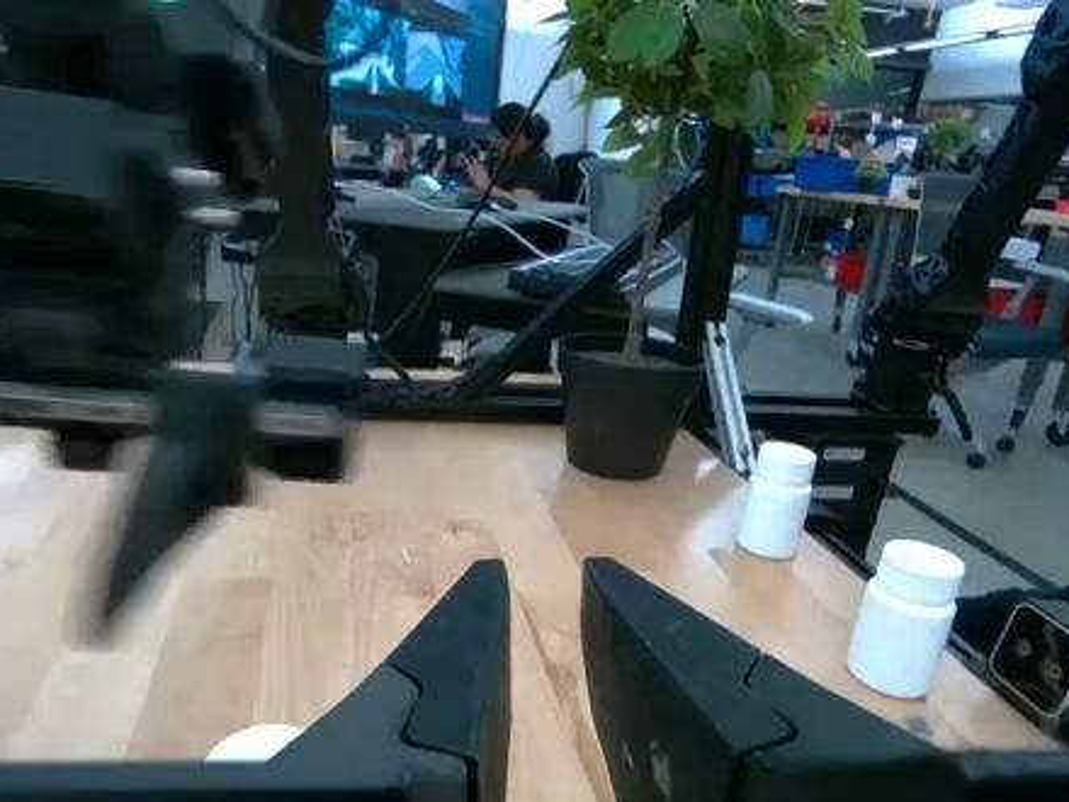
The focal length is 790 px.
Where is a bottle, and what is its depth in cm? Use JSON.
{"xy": [905, 620], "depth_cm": 38.2}
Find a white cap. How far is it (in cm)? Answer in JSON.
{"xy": [922, 572], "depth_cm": 37.6}
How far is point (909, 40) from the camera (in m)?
3.853
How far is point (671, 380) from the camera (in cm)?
61.6
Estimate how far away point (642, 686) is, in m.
0.079
